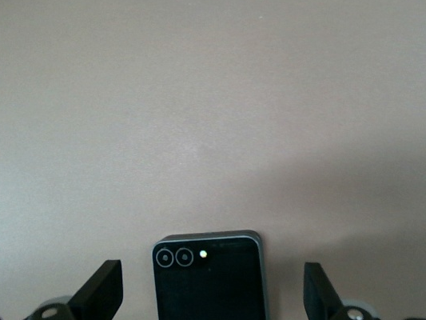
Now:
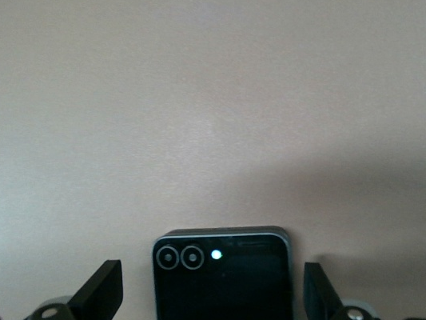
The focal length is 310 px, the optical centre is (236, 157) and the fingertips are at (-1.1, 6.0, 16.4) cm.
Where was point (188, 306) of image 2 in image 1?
[182, 295]
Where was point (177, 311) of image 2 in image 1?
[174, 300]
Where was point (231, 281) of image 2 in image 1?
[216, 275]
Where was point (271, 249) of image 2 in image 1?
[246, 249]
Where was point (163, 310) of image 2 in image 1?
[162, 300]
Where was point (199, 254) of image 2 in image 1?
[190, 254]
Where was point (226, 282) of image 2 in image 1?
[212, 275]
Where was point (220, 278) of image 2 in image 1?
[207, 272]
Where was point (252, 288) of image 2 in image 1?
[231, 280]
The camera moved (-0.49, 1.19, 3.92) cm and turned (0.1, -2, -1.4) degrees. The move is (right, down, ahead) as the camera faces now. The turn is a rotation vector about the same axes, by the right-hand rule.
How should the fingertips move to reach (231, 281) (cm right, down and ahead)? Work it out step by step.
In image 1: (216, 275)
Lens distortion: small
Without the rotation = (216, 275) rotated by (-0.1, 2, 1.4) degrees = (224, 275)
Shift in x = 224 − 231 = -7 px, too small to triangulate
Depth ≈ 15.5 cm
Right of the camera = (x − centre x) × depth / focal length = (231 − 236) × 15.5 / 310 = -0.2 cm
Down from the camera = (y − centre y) × depth / focal length = (281 − 157) × 15.5 / 310 = 6.2 cm
From the fingertips = (right, down, depth) − fingertips = (-0.2, 6.2, 15.5) − (-1.1, 6.0, 16.4) = (0.9, 0.2, -0.9) cm
Between the fingers? yes
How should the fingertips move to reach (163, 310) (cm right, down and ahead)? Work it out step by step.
In image 1: (162, 300)
Lens distortion: small
Without the rotation = (162, 300) rotated by (-0.1, 2, 1.4) degrees = (170, 298)
Shift in y = 298 − 310 = -12 px
Pixels from centre = 298 − 157 = 141 px
Depth = (focal length × move down − pixels from centre × move ahead) / shift = (310 × 1.19 − 141 × 3.92) / (-12) = (368.9 − 552.72) / (-12) = -183.82 / (-12) = 15.3 cm
Right of the camera = (x − centre x) × depth / focal length = (163 − 236) × 15.3 / 310 = -3.6 cm
Down from the camera = (y − centre y) × depth / focal length = (310 − 157) × 15.3 / 310 = 7.6 cm
From the fingertips = (right, down, depth) − fingertips = (-3.6, 7.6, 15.3) − (-1.1, 6.0, 16.4) = (-2.5, 1.6, -1.1) cm
Between the fingers? maybe
